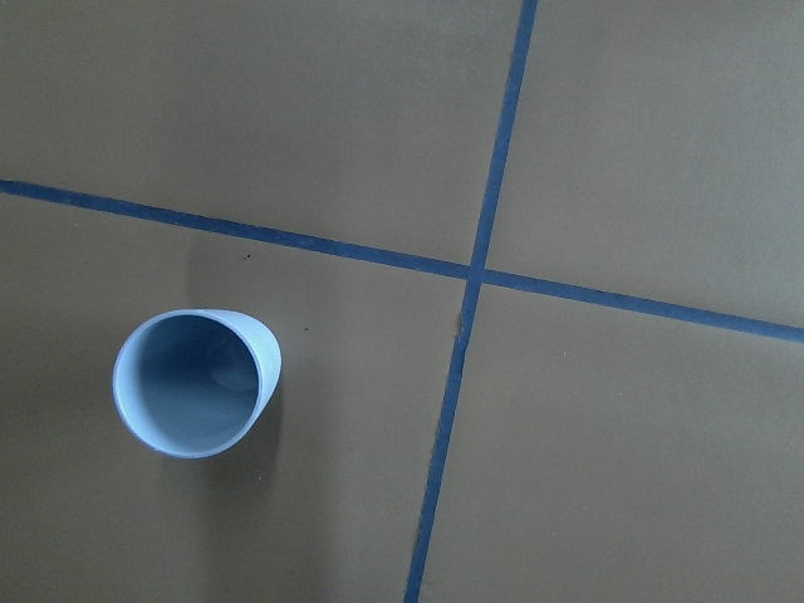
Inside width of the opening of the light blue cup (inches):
2.8 in
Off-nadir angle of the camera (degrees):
3°
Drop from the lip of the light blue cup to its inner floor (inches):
4.1 in
